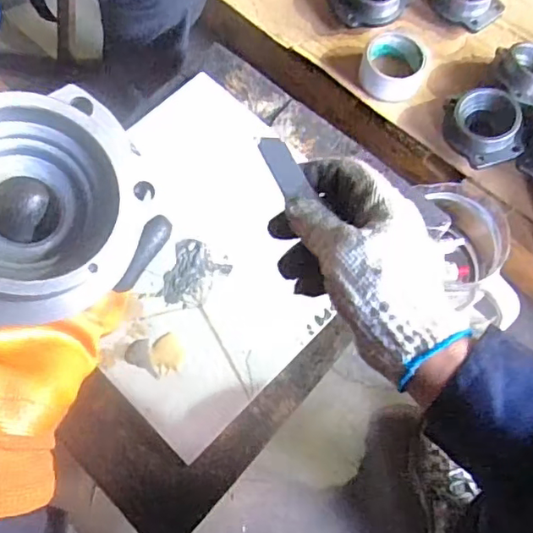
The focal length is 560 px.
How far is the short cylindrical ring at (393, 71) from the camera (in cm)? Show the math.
Edge pixels: (393, 31), (393, 103)
Actual span: about 10.6 cm
Span in pixels = 103 - 31 = 72 px
Distance from the camera = focal length * actual span / span in pixels = 560 * 10.6 / 72 = 82.4 cm
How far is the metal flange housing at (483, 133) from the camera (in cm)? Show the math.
Edge pixels: (441, 128), (523, 128)
Actual span: about 11.4 cm
Span in pixels = 523 - 441 = 82 px
Distance from the camera = focal length * actual span / span in pixels = 560 * 11.4 / 82 = 77.9 cm
